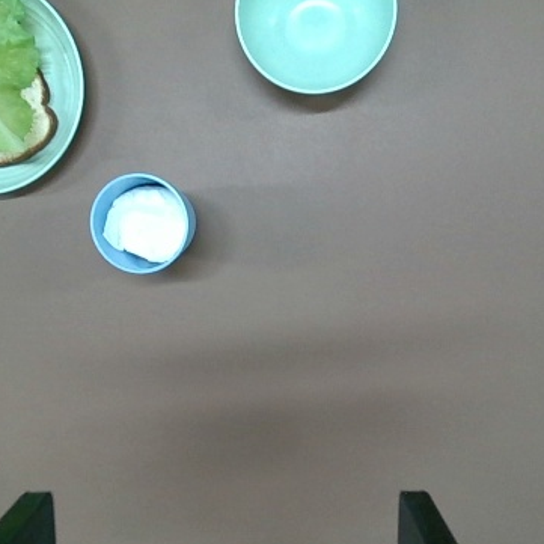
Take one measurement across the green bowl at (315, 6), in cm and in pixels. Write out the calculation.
Actual size ≈ 13.6 cm
Opposite edges: (235, 9), (397, 9)
Size in pixels = 397 − 235 = 162 px
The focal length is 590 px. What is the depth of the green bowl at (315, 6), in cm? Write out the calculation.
Distance from the camera = focal length × actual size / size in pixels = 590 × 13.6 / 162 = 49.5 cm
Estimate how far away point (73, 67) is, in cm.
53.6
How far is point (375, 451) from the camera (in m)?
0.58
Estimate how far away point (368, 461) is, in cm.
58.3
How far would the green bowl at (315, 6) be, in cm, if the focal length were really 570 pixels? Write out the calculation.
Distance from the camera = focal length × actual size / size in pixels = 570 × 13.6 / 162 = 47.9 cm
